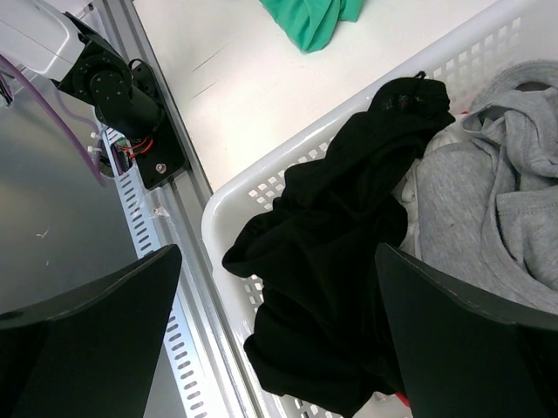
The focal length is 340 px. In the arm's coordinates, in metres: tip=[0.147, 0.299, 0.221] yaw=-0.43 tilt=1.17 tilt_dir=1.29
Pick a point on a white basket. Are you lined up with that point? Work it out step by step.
White basket: at (516, 30)
Going straight down, the gripper lands at: (321, 270)
Error right in the image ≈ 0.147 m
Error up in the image ≈ 0.176 m
Image right, in the arm's axes = (cos(yaw), sin(yaw)) = (cos(-0.43), sin(-0.43)) = (0.909, -0.417)
Image up, in the arm's axes = (-sin(yaw), cos(yaw)) = (0.417, 0.909)
Move = error right × image right + error up × image up = 0.147 × (0.909, -0.417) + 0.176 × (0.417, 0.909) = (0.207, 0.099) m
New position = tip + move = (0.147, 0.299) + (0.207, 0.099) = (0.354, 0.398) m
Distance to move = √(0.207² + 0.099²) = 0.229 m
Lined up (within 0.02 m)? 0.229 ≥ 0.02, so no
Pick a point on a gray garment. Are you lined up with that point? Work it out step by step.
Gray garment: at (486, 191)
Going straight down, the gripper lands at: (321, 270)
Error right in the image ≈ 0.106 m
Error up in the image ≈ 0.049 m
Image right, in the arm's axes = (cos(yaw), sin(yaw)) = (cos(-0.43), sin(-0.43)) = (0.909, -0.417)
Image up, in the arm's axes = (-sin(yaw), cos(yaw)) = (0.417, 0.909)
Move = error right × image right + error up × image up = 0.106 × (0.909, -0.417) + 0.049 × (0.417, 0.909) = (0.117, 0.000) m
New position = tip + move = (0.147, 0.299) + (0.117, 0.000) = (0.264, 0.299) m
Distance to move = √(0.117² + 0.000²) = 0.117 m
Lined up (within 0.02 m)? 0.117 ≥ 0.02, so no
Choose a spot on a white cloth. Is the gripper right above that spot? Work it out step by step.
White cloth: at (452, 134)
Going straight down, the gripper lands at: (321, 270)
Error right in the image ≈ 0.094 m
Error up in the image ≈ 0.098 m
Image right, in the arm's axes = (cos(yaw), sin(yaw)) = (cos(-0.43), sin(-0.43)) = (0.909, -0.417)
Image up, in the arm's axes = (-sin(yaw), cos(yaw)) = (0.417, 0.909)
Move = error right × image right + error up × image up = 0.094 × (0.909, -0.417) + 0.098 × (0.417, 0.909) = (0.126, 0.050) m
New position = tip + move = (0.147, 0.299) + (0.126, 0.050) = (0.273, 0.349) m
Distance to move = √(0.126² + 0.050²) = 0.136 m
Lined up (within 0.02 m)? 0.136 ≥ 0.02, so no
